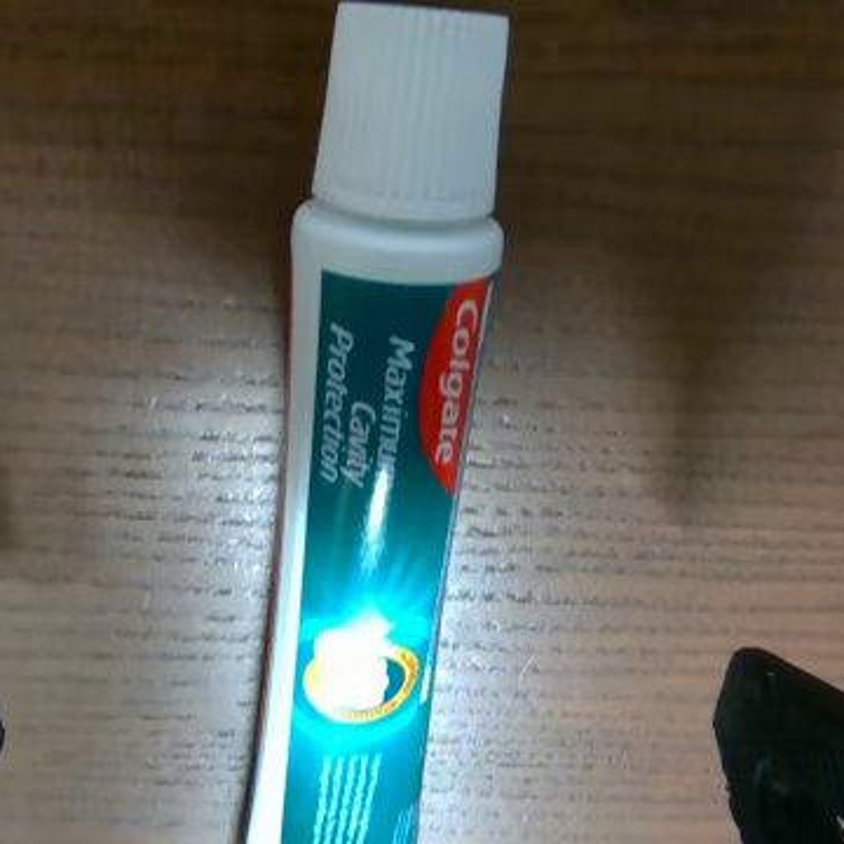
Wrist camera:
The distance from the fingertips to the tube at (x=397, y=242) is 2.2 in.
